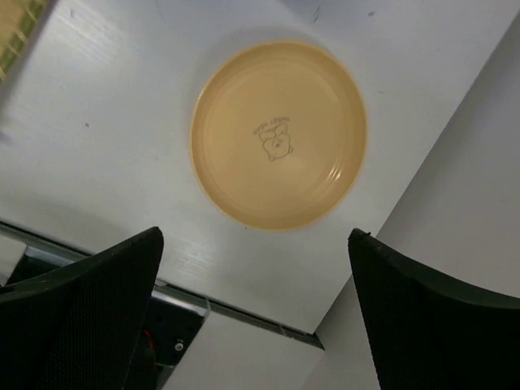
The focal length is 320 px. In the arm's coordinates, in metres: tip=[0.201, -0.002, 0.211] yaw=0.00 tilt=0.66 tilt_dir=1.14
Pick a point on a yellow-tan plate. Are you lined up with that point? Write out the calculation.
Yellow-tan plate: at (279, 134)
Spot straight below the gripper: (204, 159)
Offset right in the picture ≈ 0.082 m
Offset up in the picture ≈ 0.023 m
Picture right, in the arm's axes = (cos(yaw), sin(yaw)) = (cos(0.00), sin(0.00)) = (1.000, 0.000)
Picture up, in the arm's axes = (-sin(yaw), cos(yaw)) = (0.000, 1.000)
Move = offset right × picture right + offset up × picture up = 0.082 × (1.000, 0.000) + 0.023 × (0.000, 1.000) = (0.082, 0.023) m
New position = tip + move = (0.201, -0.002) + (0.082, 0.023) = (0.283, 0.021) m
Distance to move = √(0.082² + 0.023²) = 0.085 m
Lined up (within 0.02 m)? 0.085 ≥ 0.02, so no
